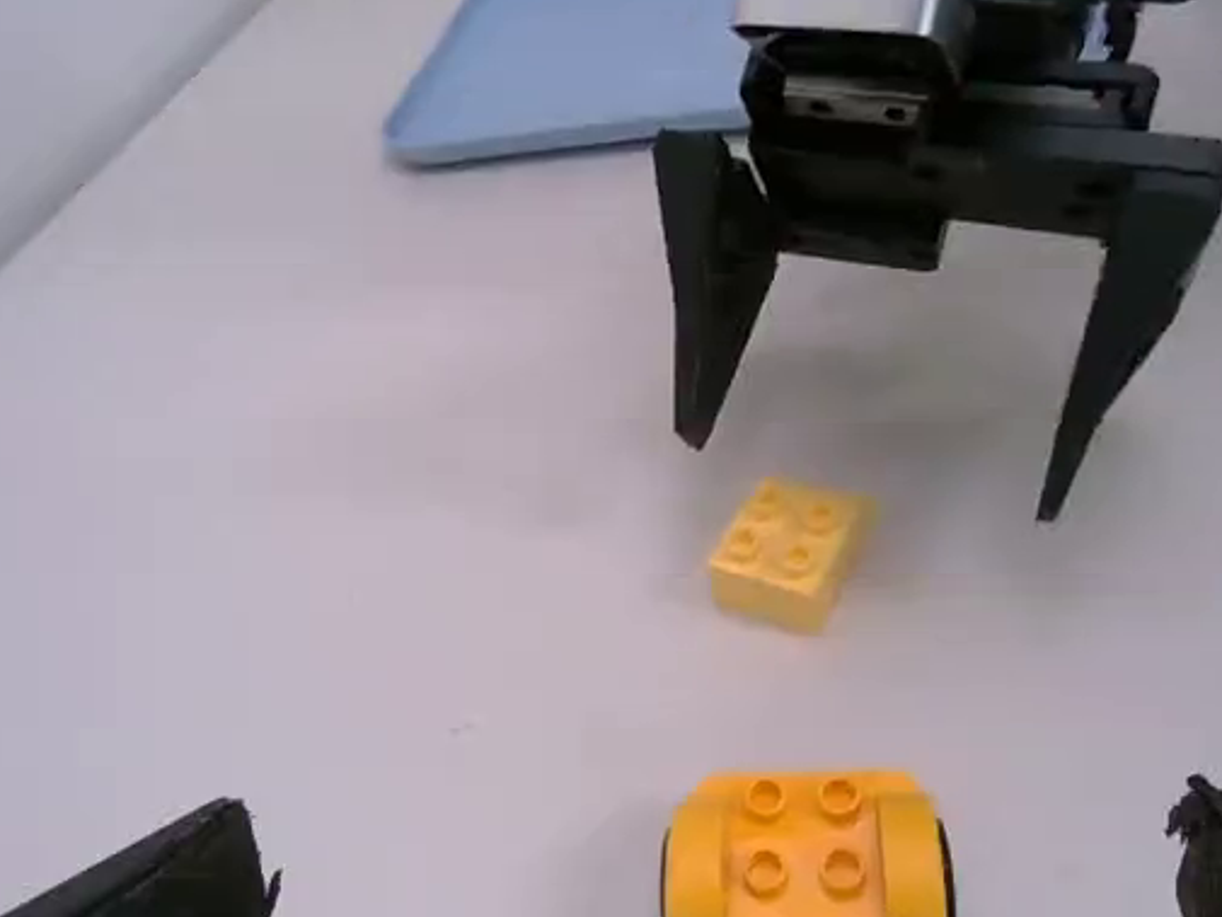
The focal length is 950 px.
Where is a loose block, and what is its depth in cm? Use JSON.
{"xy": [792, 555], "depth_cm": 25.8}
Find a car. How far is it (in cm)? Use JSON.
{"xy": [807, 884], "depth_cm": 19.2}
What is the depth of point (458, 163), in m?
0.492
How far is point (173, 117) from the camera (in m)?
0.590
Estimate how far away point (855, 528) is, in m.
0.268
